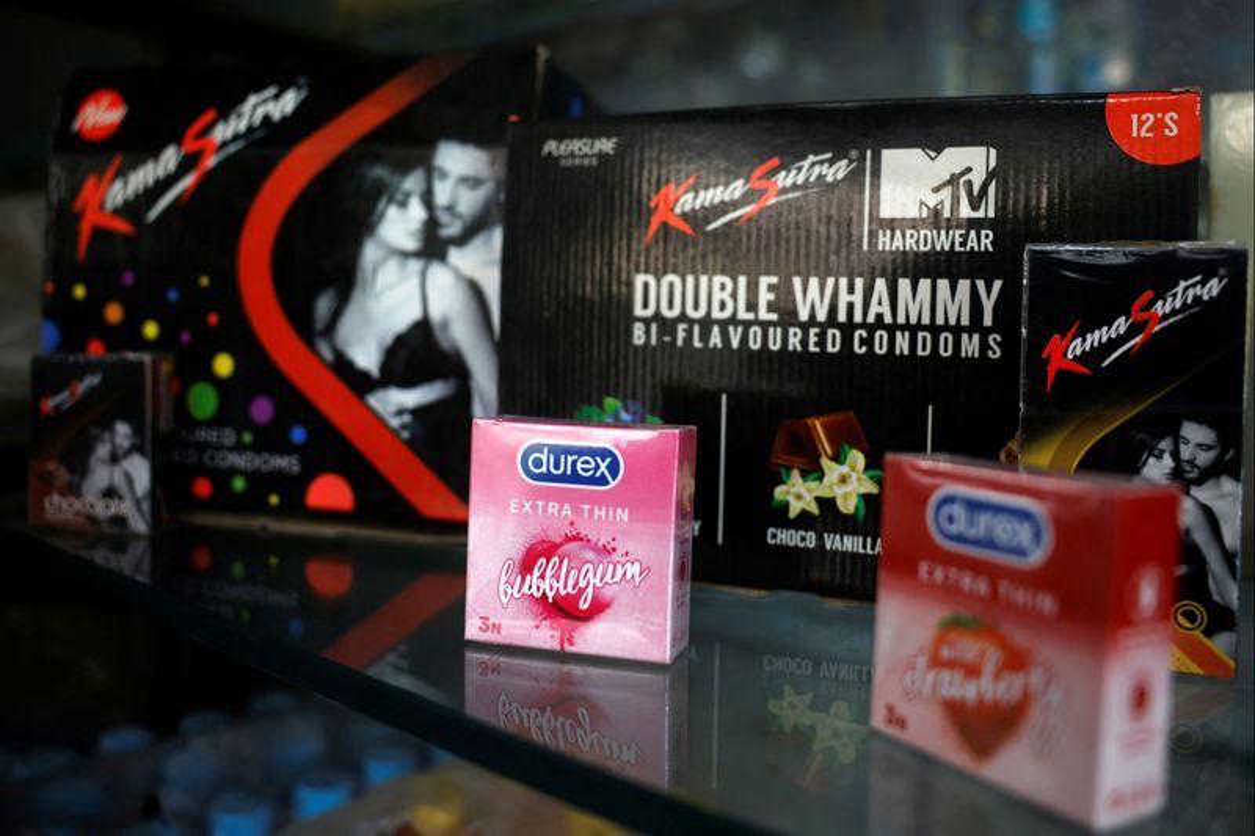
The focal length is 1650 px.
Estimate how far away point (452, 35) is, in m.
0.685
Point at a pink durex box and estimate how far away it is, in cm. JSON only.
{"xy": [1029, 629], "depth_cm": 37.8}
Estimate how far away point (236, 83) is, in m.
0.617
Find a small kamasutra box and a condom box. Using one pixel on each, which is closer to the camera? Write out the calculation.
Small kamasutra box: pixel (1149, 402), depth ≈ 43.9 cm
Condom box: pixel (813, 290), depth ≈ 51.2 cm
Compare the depths: 43.9 < 51.2
Answer: small kamasutra box
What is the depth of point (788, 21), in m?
0.627
